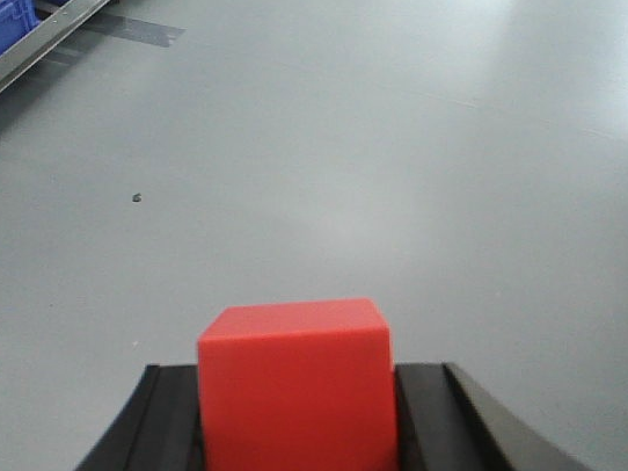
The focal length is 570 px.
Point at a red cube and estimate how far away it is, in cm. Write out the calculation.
Pixel: (297, 376)
Edge pixels: (202, 418), (394, 406)
Size in the image = √((394 - 202)² + (418 - 406)²) = 192 px
Physical size ≈ 3.3 cm
Depth = focal length × physical size / size in the image = 570 × 3.3 / 192 = 9.8 cm
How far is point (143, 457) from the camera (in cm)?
8.8
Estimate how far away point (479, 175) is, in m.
1.60
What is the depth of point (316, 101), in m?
1.89
